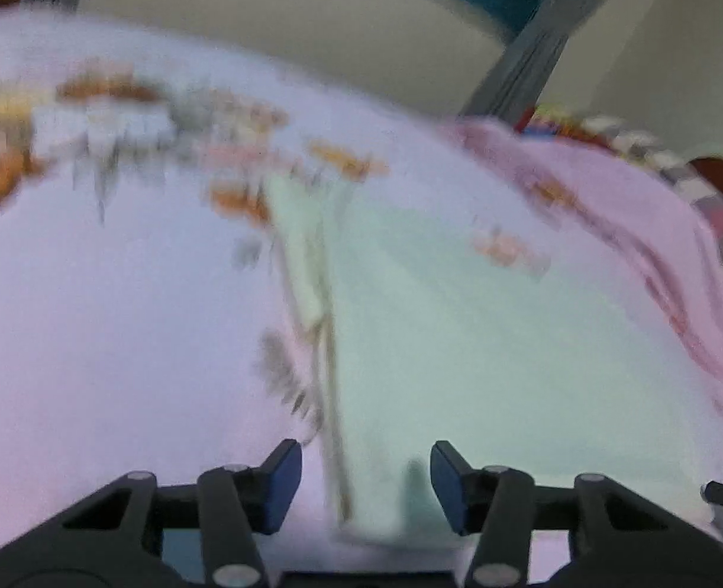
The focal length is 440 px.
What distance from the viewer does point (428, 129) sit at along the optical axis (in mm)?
860

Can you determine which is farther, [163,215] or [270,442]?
[163,215]

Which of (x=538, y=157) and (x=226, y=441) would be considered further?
(x=538, y=157)

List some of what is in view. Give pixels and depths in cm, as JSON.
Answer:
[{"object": "small pale mint-green cloth", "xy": [468, 330], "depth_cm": 28.4}, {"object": "crumpled pink blanket", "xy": [645, 228], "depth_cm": 65.3}, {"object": "bed", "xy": [54, 359], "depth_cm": 13.7}]

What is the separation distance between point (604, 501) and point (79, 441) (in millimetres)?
153

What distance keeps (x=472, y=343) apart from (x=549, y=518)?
7.46 inches

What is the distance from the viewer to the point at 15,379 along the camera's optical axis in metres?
0.121

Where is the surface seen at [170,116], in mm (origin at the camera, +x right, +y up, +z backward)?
(-177, 170, -361)

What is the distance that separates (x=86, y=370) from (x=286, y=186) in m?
0.231

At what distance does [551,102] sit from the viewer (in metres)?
1.656

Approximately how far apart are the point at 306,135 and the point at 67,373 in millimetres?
394

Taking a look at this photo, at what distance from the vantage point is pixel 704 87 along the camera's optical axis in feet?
3.621

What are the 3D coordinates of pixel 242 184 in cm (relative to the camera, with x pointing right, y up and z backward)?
(-8.5, 8.1, -30.6)

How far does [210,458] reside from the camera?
0.457 feet

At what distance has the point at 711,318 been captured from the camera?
2.096ft

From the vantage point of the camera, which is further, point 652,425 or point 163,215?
point 652,425

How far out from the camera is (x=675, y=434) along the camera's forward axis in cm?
32.8

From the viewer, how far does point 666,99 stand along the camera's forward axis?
1.273m
